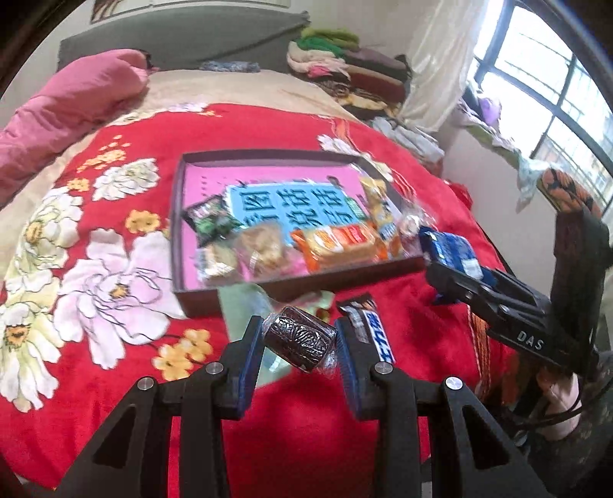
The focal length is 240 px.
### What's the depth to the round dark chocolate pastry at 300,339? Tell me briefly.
The camera is 10.6 centimetres from the round dark chocolate pastry at 300,339.

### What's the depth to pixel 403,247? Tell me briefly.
The camera is 26.7 centimetres from pixel 403,247.

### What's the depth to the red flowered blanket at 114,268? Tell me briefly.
The camera is 18.8 centimetres from the red flowered blanket at 114,268.

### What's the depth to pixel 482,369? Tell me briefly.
The camera is 20.7 centimetres from pixel 482,369.

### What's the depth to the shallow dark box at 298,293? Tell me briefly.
The camera is 20.8 centimetres from the shallow dark box at 298,293.

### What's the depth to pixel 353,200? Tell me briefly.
The camera is 33.5 centimetres from pixel 353,200.

